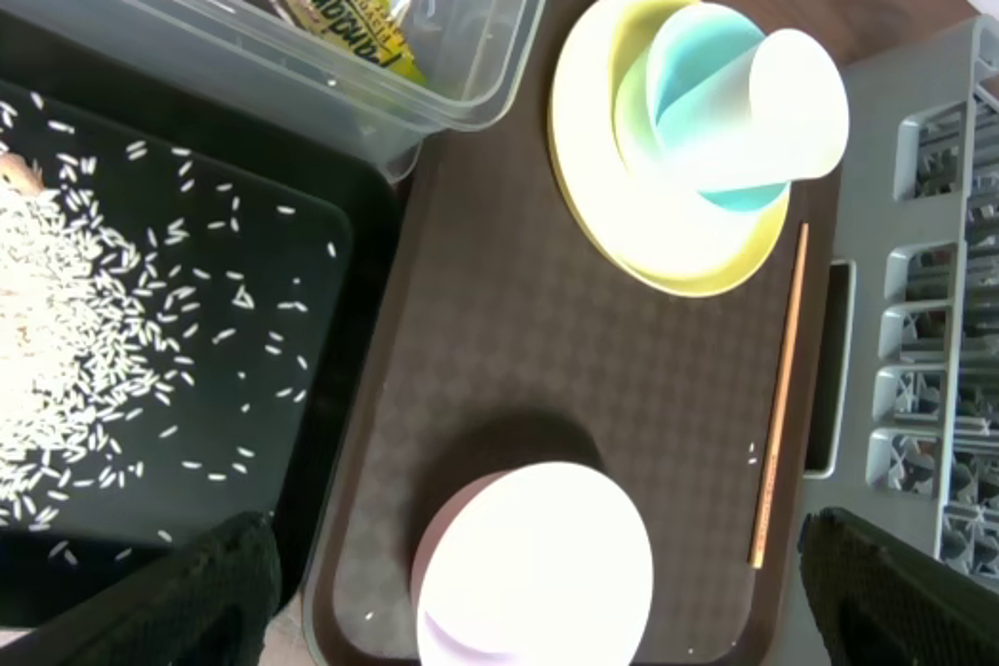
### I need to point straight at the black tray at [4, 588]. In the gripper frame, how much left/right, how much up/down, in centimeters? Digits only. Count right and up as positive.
[-18.6, -10.5]

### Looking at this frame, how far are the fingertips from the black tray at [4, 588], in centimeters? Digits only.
22.8

